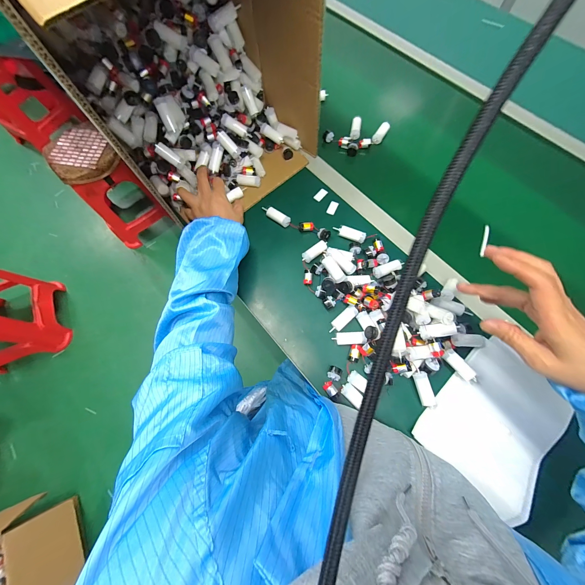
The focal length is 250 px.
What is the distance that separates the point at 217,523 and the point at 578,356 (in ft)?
1.039

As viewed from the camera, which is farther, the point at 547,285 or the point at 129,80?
the point at 129,80

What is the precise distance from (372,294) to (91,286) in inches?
56.03

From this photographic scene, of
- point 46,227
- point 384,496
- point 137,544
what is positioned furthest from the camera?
point 46,227

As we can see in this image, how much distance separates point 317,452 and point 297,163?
535mm

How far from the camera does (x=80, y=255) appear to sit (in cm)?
136.4

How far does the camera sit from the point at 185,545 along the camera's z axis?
0.475 feet

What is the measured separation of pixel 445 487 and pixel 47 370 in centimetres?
152.4

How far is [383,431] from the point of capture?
0.315m

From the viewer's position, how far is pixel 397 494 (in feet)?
0.706

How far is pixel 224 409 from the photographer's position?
28.2 cm

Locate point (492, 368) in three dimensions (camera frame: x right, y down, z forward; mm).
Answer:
(321, 122, 404)

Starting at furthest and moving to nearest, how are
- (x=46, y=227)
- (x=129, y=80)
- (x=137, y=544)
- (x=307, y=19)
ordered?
(x=46, y=227)
(x=129, y=80)
(x=307, y=19)
(x=137, y=544)

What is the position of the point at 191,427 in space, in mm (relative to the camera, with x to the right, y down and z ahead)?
(-85, 115, 213)

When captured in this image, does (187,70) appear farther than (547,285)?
Yes

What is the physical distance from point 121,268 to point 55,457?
2.836 ft

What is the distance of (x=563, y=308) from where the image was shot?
225 millimetres

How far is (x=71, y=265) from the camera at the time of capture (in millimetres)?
1340

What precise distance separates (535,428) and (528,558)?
0.231 m

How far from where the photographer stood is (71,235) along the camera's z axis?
4.606ft

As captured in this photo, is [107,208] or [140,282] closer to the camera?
[107,208]

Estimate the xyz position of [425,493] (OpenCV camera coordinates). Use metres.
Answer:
(0.126, 0.190, 0.238)

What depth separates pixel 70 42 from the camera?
1.199ft
